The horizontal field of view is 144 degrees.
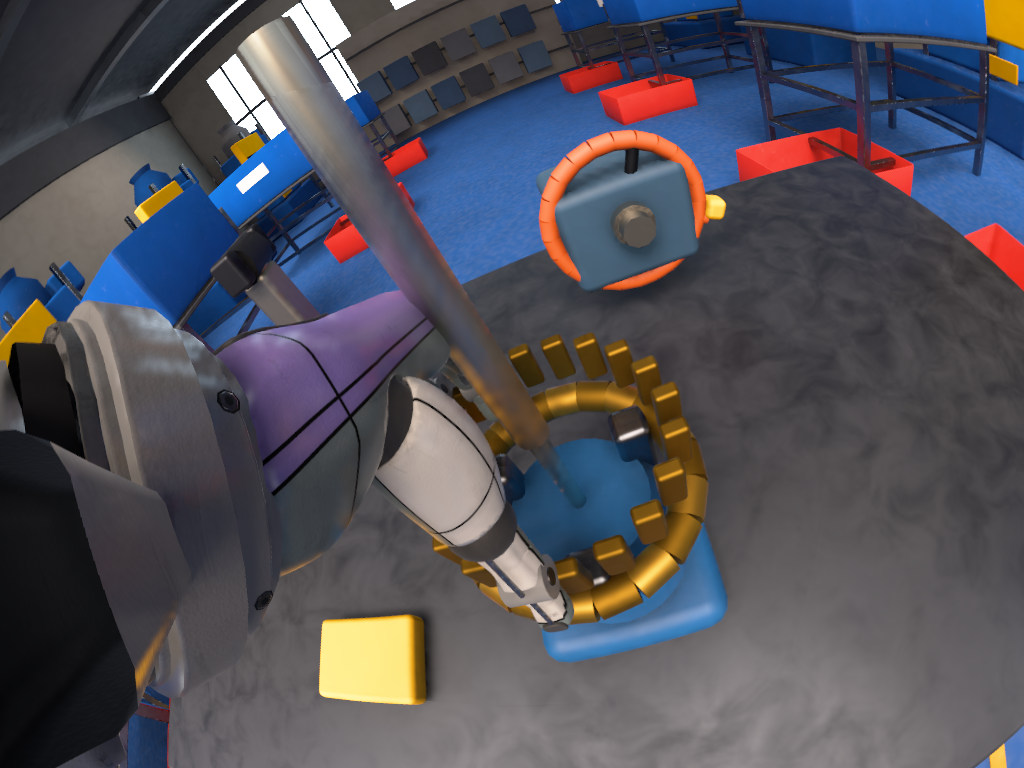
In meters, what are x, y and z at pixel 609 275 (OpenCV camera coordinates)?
(0.121, -0.134, 0.485)

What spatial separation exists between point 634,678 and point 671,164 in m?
0.514

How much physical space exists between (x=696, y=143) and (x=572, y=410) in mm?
3267

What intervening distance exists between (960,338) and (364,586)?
0.828m

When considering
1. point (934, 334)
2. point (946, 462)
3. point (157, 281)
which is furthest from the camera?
point (157, 281)

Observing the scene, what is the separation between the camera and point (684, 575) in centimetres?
27.8

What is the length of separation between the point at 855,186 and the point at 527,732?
38.44 inches

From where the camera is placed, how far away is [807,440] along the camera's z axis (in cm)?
33.9

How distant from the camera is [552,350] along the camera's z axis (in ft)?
0.702

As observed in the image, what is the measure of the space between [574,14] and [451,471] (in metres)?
7.092

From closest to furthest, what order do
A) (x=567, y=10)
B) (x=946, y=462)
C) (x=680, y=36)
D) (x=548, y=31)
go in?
(x=946, y=462), (x=567, y=10), (x=680, y=36), (x=548, y=31)

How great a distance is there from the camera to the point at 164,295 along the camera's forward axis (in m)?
1.564

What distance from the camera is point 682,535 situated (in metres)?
0.168

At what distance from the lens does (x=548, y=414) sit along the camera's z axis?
25.3cm

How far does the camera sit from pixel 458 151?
4.979 m

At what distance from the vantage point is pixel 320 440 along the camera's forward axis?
0.203 ft

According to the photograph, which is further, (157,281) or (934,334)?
(157,281)

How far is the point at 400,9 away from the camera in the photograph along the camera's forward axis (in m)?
5.953

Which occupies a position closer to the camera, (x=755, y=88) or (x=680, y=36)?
(x=755, y=88)

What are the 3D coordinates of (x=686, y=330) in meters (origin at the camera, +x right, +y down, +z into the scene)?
(0.226, -0.069, 0.494)

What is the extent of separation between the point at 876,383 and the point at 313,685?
0.759 metres

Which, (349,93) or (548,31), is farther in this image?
(349,93)

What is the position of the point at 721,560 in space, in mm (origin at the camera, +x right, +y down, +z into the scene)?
(190, 160, 313)
